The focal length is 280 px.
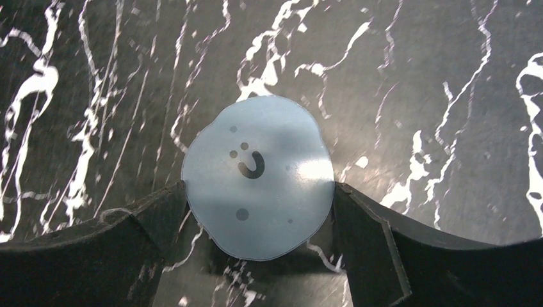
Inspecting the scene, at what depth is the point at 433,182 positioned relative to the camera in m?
0.153

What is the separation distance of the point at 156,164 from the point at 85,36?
0.086 m

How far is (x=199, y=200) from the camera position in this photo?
5.81 inches

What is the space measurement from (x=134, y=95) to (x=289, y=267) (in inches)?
5.15

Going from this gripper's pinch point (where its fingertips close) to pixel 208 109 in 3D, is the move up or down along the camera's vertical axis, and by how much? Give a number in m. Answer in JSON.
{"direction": "up", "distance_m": 0.044}

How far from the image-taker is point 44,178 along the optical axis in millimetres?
157

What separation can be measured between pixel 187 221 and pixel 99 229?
2.93 inches

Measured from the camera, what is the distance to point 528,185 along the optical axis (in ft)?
0.499

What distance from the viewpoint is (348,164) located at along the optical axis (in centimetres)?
15.4

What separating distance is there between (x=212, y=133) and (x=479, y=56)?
0.156 meters

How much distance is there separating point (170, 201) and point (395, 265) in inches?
3.72

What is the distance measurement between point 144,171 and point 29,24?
0.110 metres

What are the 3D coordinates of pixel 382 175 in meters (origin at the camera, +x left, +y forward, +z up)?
(-0.061, 0.154, -0.011)

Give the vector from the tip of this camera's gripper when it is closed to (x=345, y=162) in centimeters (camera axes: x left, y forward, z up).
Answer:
(-4.9, 0.5, 1.4)

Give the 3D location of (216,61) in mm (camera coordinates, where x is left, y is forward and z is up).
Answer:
(32, 158, 54)

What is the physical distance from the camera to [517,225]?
15.1cm

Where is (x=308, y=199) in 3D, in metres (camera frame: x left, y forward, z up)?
(-0.019, 0.145, -0.023)

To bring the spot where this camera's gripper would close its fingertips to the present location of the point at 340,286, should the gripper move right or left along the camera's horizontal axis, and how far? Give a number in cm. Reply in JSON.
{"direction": "right", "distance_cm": 4.6}

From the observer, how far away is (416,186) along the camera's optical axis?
0.153 m

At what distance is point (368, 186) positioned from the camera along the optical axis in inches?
6.05

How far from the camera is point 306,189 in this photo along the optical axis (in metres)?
0.144

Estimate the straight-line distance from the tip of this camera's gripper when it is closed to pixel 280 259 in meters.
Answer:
0.041
